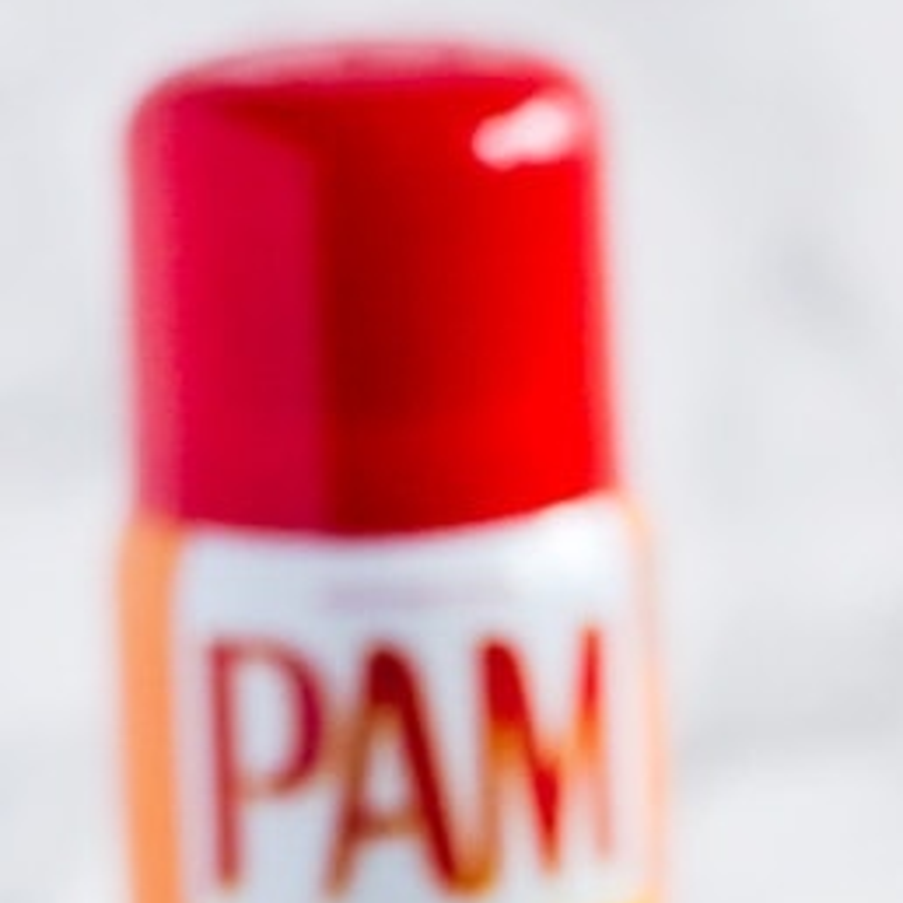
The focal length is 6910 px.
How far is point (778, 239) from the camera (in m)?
0.882
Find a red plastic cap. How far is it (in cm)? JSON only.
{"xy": [369, 292], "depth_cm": 68.3}
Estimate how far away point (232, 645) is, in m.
0.693
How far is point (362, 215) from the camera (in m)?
0.680
